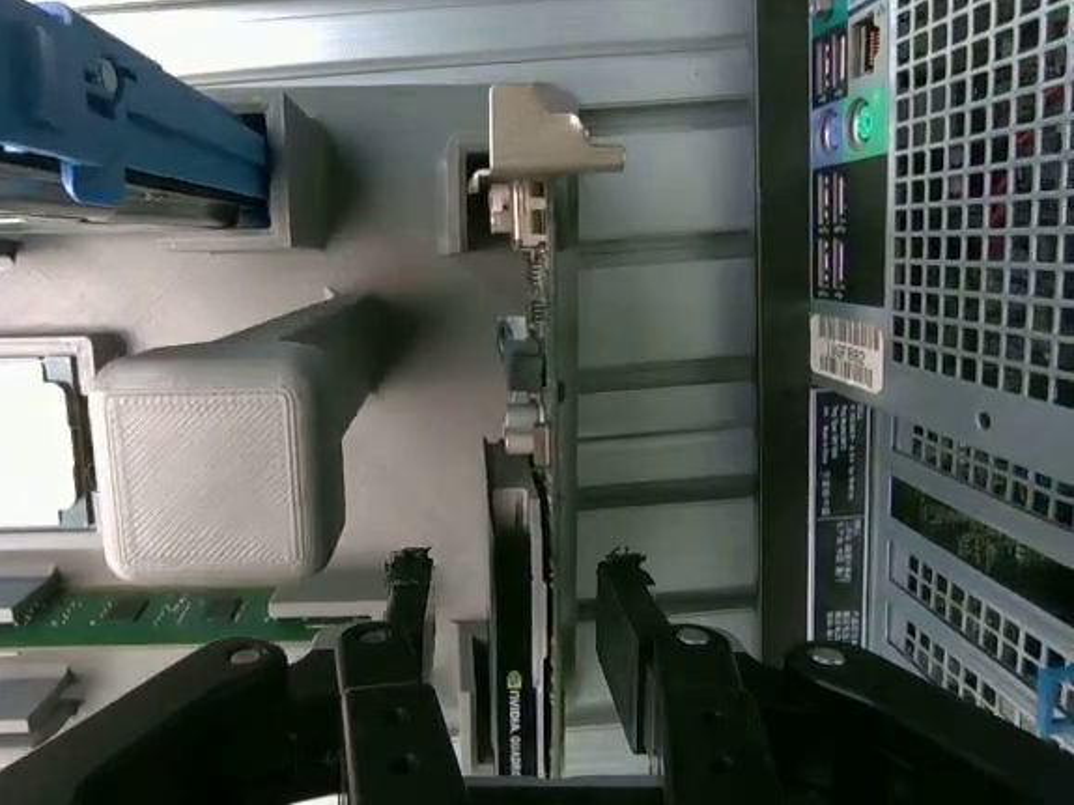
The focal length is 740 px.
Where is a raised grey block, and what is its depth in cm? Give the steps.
Location: (215, 469)
Edge pixels: (94, 441), (342, 441)
Span in the image = 342 − 94 = 248 px
True span ≈ 3.0 cm
Distance = focal length × true span ÷ span in the image = 740 × 3.0 ÷ 248 = 9.0 cm
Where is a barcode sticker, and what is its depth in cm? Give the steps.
Location: (843, 357)
Edge pixels: (844, 383), (849, 320)
Span in the image = √((849 − 844)² + (383 − 320)²) = 63 px
True span ≈ 1.8 cm
Distance = focal length × true span ÷ span in the image = 740 × 1.8 ÷ 63 = 21.1 cm
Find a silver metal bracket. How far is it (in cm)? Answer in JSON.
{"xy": [533, 142], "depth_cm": 10.2}
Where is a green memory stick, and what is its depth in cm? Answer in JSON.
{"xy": [103, 621], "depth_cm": 22.1}
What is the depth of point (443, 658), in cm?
24.5
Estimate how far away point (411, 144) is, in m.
0.22
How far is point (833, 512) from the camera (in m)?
0.23
